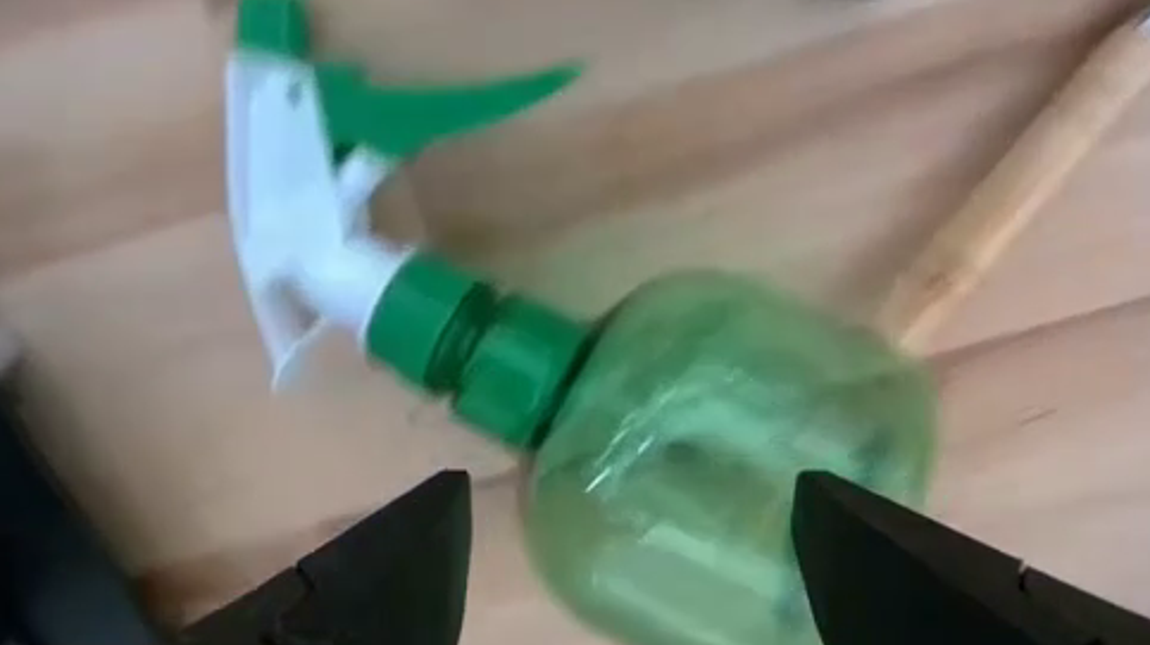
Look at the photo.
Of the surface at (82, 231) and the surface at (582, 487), the surface at (82, 231) is lower.
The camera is 19.5cm above the work surface.
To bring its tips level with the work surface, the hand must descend 10.6cm.
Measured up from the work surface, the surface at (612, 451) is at 6.5cm.
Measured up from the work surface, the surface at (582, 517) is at 6.8cm.
